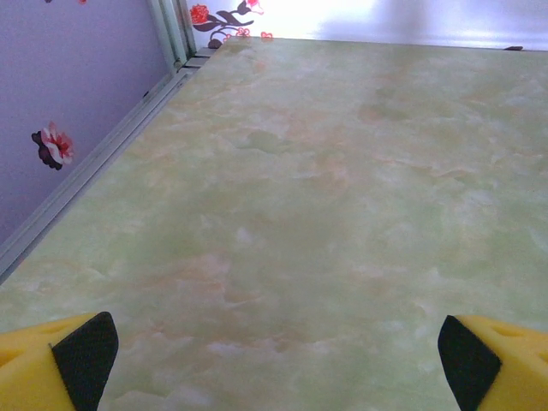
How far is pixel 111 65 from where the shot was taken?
366mm

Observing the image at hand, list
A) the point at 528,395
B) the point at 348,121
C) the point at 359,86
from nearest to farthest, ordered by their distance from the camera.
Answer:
the point at 528,395 < the point at 348,121 < the point at 359,86

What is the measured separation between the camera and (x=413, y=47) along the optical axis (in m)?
0.386

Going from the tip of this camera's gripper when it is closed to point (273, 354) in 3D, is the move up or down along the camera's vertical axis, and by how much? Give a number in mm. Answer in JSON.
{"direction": "down", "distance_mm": 43}

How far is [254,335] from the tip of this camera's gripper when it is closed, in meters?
0.086

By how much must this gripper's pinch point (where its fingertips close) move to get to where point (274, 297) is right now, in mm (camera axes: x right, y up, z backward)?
(-1, -21, -90)

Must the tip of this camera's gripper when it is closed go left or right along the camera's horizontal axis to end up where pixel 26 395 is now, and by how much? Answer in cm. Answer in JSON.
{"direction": "left", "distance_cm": 4.7}

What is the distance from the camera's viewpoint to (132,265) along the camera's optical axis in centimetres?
20.6

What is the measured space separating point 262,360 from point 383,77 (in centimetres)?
29.8

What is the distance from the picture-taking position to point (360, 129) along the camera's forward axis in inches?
11.20

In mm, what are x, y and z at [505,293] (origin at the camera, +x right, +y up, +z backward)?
(124, -47, -178)

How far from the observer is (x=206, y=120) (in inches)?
12.21

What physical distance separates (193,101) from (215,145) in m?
0.082

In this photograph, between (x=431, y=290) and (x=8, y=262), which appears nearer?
(x=431, y=290)

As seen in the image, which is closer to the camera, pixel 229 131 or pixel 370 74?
pixel 229 131

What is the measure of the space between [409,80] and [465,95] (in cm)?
5.3

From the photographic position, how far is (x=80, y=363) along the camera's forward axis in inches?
3.07

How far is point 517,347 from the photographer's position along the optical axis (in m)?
0.069

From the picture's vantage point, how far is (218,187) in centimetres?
24.7

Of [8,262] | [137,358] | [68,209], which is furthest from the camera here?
[68,209]

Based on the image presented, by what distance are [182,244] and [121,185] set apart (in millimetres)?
83

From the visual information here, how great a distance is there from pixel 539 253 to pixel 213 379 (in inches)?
7.63

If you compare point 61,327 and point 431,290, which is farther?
point 431,290

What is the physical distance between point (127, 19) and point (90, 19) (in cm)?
5.3

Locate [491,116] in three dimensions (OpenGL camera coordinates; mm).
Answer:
(187, 77, -286)

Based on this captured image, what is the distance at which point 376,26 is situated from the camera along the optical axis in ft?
1.280

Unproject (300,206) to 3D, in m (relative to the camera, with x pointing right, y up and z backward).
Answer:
(0.018, -0.001, -0.230)
